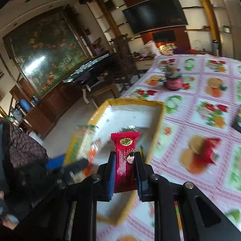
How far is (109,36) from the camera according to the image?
7.989ft

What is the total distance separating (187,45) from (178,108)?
7.478 feet

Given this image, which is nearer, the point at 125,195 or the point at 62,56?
the point at 125,195

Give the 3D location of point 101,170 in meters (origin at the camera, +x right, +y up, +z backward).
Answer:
(-0.016, -0.043, -0.090)

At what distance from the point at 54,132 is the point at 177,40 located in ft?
10.721

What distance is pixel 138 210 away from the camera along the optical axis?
156 millimetres

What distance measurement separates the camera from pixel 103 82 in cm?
160.8

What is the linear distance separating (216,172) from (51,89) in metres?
3.030

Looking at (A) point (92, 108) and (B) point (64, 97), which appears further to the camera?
(B) point (64, 97)

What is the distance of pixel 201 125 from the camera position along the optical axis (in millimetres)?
220

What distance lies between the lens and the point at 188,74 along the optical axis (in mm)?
358

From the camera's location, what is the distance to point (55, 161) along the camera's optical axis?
16.7cm

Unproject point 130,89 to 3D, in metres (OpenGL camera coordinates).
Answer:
(0.040, 0.129, -0.460)

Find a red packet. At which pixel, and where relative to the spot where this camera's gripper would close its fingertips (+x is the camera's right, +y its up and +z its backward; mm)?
(208, 150), offset (157, -12, -33)

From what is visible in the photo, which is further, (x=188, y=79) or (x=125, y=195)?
(x=188, y=79)

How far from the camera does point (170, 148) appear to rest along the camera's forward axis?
22.1 cm

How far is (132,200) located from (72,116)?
8.020 feet

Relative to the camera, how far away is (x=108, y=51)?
2.939 m

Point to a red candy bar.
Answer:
[125,157]
